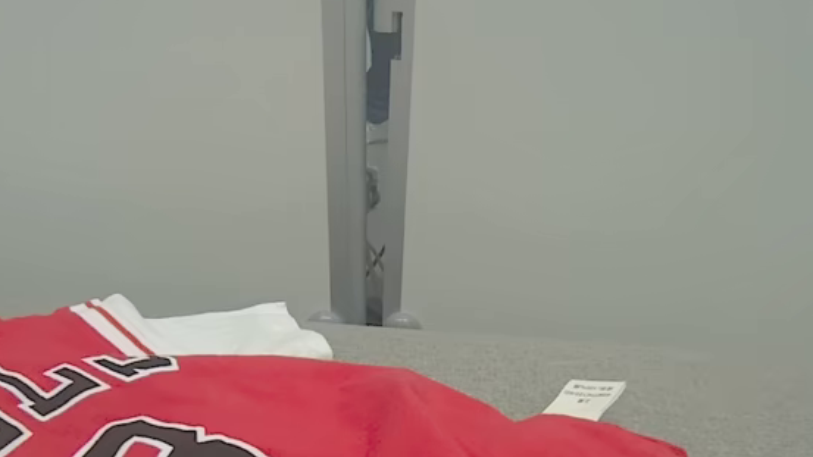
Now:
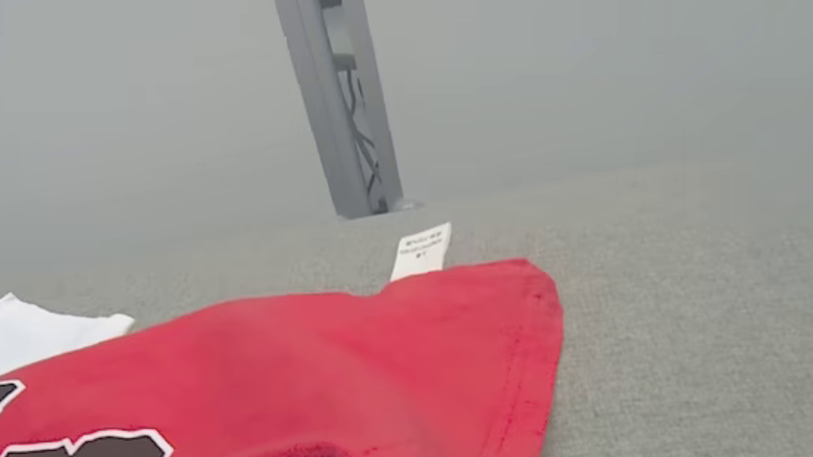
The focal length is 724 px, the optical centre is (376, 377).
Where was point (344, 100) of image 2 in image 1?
[364, 202]
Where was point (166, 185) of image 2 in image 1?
[167, 241]
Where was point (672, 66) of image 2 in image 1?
[678, 251]
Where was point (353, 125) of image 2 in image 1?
[367, 230]
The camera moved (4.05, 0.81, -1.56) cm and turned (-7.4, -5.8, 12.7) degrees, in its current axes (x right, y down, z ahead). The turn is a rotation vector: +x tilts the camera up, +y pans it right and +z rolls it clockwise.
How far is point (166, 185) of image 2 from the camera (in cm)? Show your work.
Same point in image 1: (167, 241)
Lens distortion: small
Corrected for the turn = (167, 241) rotated by (7.4, 5.8, -12.7) degrees = (204, 189)
Parallax in x = 204 - 166 = 38 px
Pixels from centre = 204 - 376 = -172 px
Depth = (focal length · move right - pixels from centre · move ahead) / parallax = (724 · 4.05 - (-172) · (-1.56)) / 38 = (2932.2 - 268.32) / 38 = 2663.88 / 38 = 70.1 cm
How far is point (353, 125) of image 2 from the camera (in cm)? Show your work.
Same point in image 1: (367, 230)
Lens distortion: small
Corrected for the turn = (367, 230) rotated by (7.4, 5.8, -12.7) degrees = (397, 127)
Parallax in x = 397 - 353 = 44 px
Pixels from centre = 397 - 376 = 21 px
Depth = (focal length · move right - pixels from centre · move ahead) / parallax = (724 · 4.05 - 21 · (-1.56)) / 44 = (2932.2 - (-32.76)) / 44 = 2964.96 / 44 = 67.4 cm
